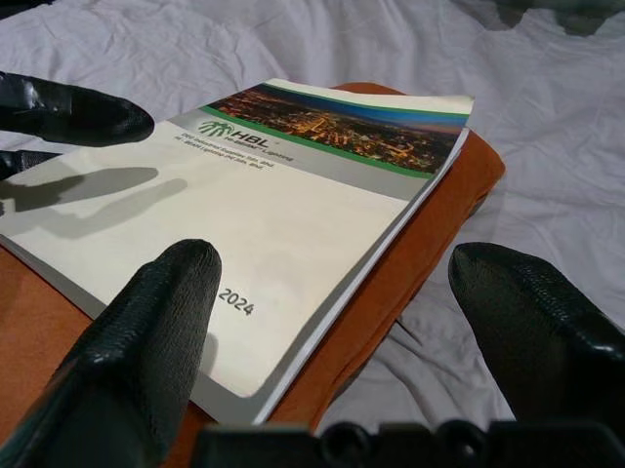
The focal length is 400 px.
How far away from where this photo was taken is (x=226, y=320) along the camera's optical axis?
15.4cm

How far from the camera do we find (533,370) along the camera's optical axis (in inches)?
2.76

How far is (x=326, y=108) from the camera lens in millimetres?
312

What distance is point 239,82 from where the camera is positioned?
0.602m

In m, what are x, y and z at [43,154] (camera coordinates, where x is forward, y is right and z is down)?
(0.251, -0.173, -0.049)

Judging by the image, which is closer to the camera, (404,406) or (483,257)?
(483,257)

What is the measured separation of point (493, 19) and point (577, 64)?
0.191m

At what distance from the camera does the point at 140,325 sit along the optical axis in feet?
0.210

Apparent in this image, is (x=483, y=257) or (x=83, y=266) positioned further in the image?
(x=83, y=266)

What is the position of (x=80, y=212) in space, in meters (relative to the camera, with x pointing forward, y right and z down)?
(0.211, -0.125, -0.010)

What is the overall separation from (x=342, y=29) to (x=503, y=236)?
1.678ft

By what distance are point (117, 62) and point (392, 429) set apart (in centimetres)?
75.0

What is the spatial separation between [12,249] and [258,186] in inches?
4.96

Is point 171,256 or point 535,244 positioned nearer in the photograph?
point 171,256

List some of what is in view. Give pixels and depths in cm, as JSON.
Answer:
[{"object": "cover", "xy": [274, 186], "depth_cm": 22.9}]

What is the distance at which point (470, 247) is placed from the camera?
9.8 cm

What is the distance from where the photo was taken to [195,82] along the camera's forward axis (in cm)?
60.7

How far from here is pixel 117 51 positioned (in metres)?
0.678
